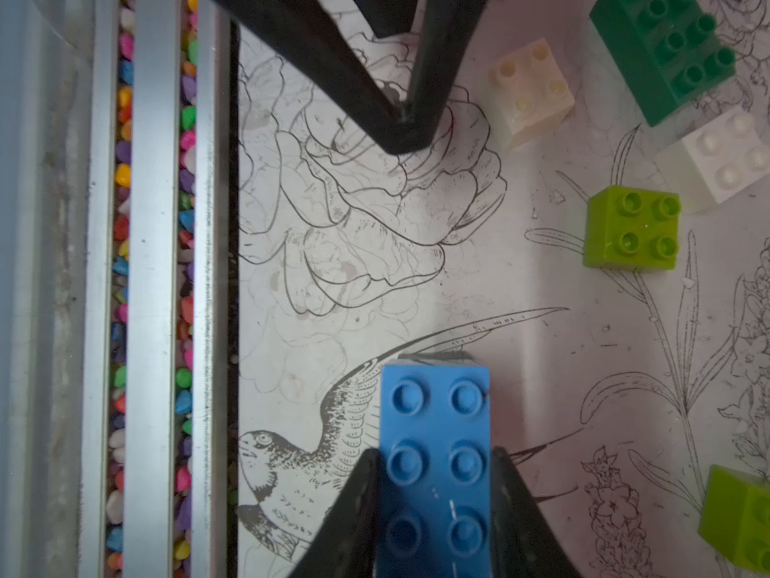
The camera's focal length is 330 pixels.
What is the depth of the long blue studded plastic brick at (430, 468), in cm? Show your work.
Actual size ≈ 2.8 cm
Edge pixels: (380, 468), (488, 468)
Apparent size = 488 − 380 = 108 px
Depth = focal length × actual size / apparent size = 330 × 2.8 / 108 = 8.6 cm
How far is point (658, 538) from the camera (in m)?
0.153
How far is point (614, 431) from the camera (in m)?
0.155
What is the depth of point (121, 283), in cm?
15.3
